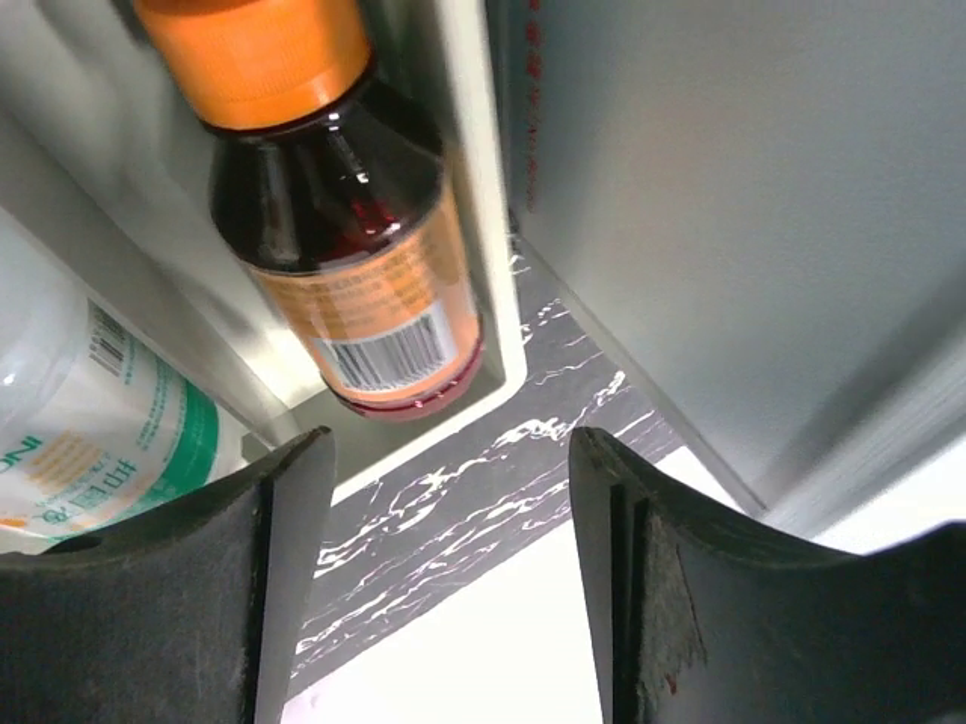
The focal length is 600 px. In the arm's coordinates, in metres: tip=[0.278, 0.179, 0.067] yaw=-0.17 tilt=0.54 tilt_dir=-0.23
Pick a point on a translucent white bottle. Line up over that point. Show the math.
Translucent white bottle: pixel (109, 436)
Going straight down, the gripper lands at: (439, 416)
Error right in the picture ≈ -0.062 m
Error up in the picture ≈ 0.039 m, after correcting for the viewing angle (in raw pixels, the point is below the landing spot)
Picture right, in the arm's axes = (cos(yaw), sin(yaw)) = (cos(-0.17), sin(-0.17)) = (0.986, -0.169)
Picture up, in the arm's axes = (-sin(yaw), cos(yaw)) = (0.169, 0.986)
Move = error right · picture right + error up · picture up = -0.062 · (0.986, -0.169) + 0.039 · (0.169, 0.986) = (-0.055, 0.049) m
Target = tip + move = (0.278, 0.179) + (-0.055, 0.049) = (0.223, 0.228) m
Length of the move = √((-0.055)² + 0.049²) = 0.074 m
Lined up to begin with (within 0.02 m)? 0.074 ≥ 0.02, so no
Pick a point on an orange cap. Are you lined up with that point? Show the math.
Orange cap: pixel (257, 64)
Going straight down, the gripper lands at: (439, 416)
Error right in the picture ≈ -0.021 m
Error up in the picture ≈ 0.091 m
Picture right, in the arm's axes = (cos(yaw), sin(yaw)) = (cos(-0.17), sin(-0.17)) = (0.986, -0.169)
Picture up, in the arm's axes = (-sin(yaw), cos(yaw)) = (0.169, 0.986)
Move = error right · picture right + error up · picture up = -0.021 · (0.986, -0.169) + 0.091 · (0.169, 0.986) = (-0.005, 0.093) m
Target = tip + move = (0.278, 0.179) + (-0.005, 0.093) = (0.273, 0.272) m
Length of the move = √((-0.005)² + 0.093²) = 0.093 m
Lined up (within 0.02 m)? 0.093 ≥ 0.02, so no
